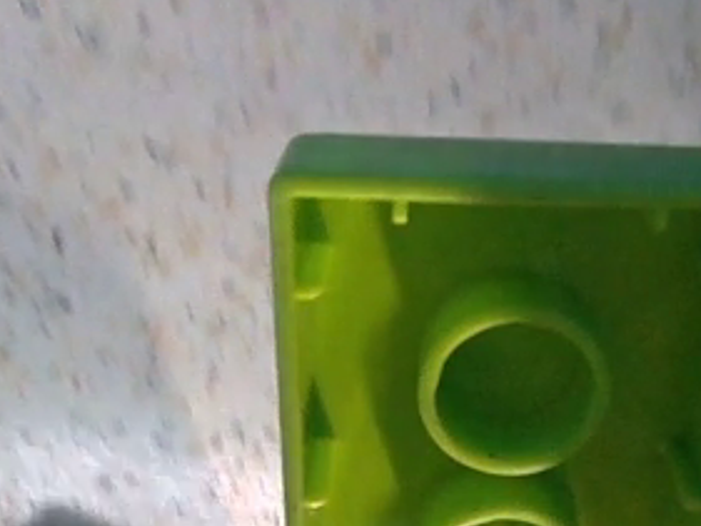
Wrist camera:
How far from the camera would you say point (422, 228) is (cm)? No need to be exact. 7 cm
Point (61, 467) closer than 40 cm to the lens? yes
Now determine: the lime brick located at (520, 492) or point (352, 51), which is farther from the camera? point (352, 51)
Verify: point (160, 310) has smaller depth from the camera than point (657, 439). no
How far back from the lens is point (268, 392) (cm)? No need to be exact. 19 cm
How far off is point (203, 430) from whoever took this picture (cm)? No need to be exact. 19 cm
